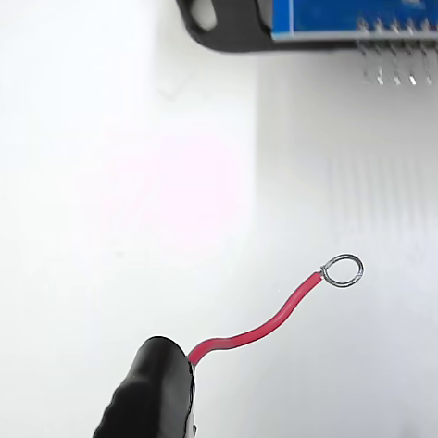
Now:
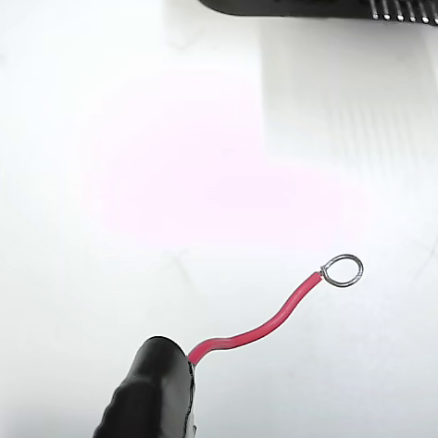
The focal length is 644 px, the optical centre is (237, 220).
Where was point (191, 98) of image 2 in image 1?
[178, 158]
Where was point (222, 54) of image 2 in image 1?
[214, 101]
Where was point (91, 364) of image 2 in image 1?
out of view
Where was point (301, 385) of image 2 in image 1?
out of view
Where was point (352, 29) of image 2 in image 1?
[363, 61]
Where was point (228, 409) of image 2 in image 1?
out of view
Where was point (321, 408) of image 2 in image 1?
out of view
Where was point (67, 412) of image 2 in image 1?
out of view
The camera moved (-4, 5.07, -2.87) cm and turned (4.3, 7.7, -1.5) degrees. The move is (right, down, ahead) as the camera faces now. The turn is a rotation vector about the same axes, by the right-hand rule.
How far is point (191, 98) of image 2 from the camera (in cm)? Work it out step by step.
Match in image 1: (178, 158)
Lens distortion: small
With the camera's turn undone = (178, 158) rotated by (-4.3, -7.7, 1.5) degrees = (91, 203)
Shift in y = 203 - 98 = 105 px
Pixels from centre = 203 - 220 = -17 px
Depth = (focal length * move down - pixels from centre * move ahead) / shift = (644 * 5.07 - (-17) * (-2.87)) / 105 = (3265.08 - 48.79) / 105 = 3216.29 / 105 = 30.6 cm
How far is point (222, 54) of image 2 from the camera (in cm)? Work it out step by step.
Match in image 1: (214, 101)
Lens distortion: too large to triangulate
Estimated depth: about 31.3 cm
